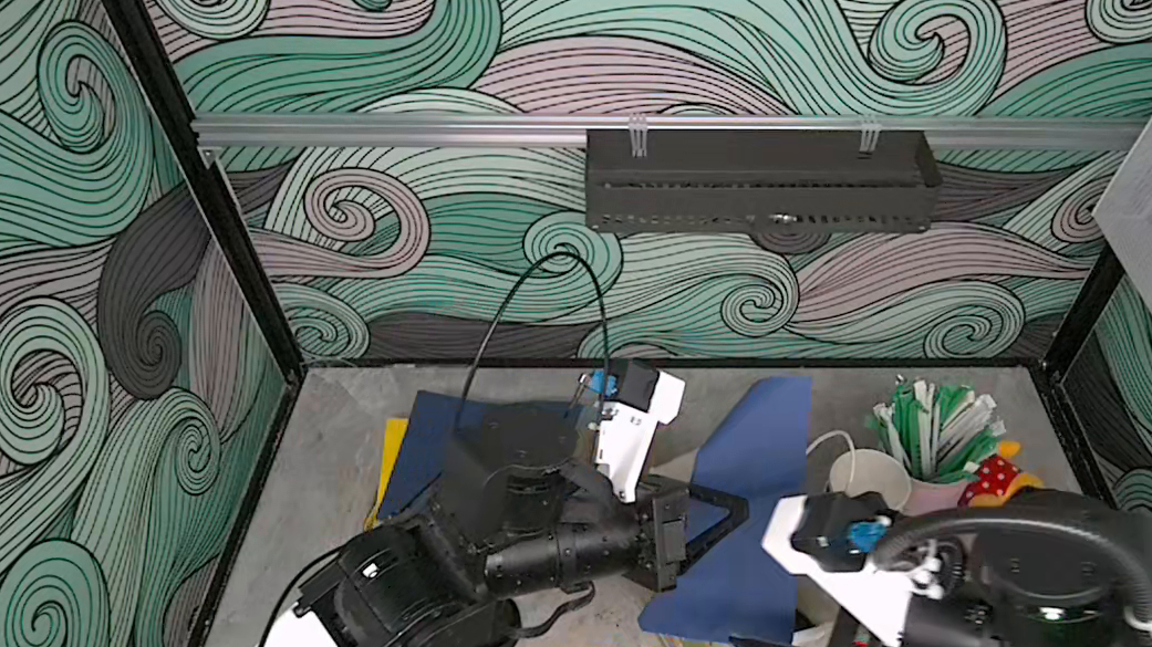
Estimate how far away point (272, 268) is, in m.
1.158
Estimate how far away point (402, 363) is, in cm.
127.1
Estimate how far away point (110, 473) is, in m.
0.858
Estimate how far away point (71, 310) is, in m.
0.801
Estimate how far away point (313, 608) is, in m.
0.436
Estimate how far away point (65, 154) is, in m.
0.793
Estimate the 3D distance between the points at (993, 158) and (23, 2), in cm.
105.3
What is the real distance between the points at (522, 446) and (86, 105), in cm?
72.0
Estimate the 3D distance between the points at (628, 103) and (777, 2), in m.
0.201
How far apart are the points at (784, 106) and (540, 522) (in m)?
0.711
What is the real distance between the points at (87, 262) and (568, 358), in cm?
63.7
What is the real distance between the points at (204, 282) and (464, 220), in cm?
34.3
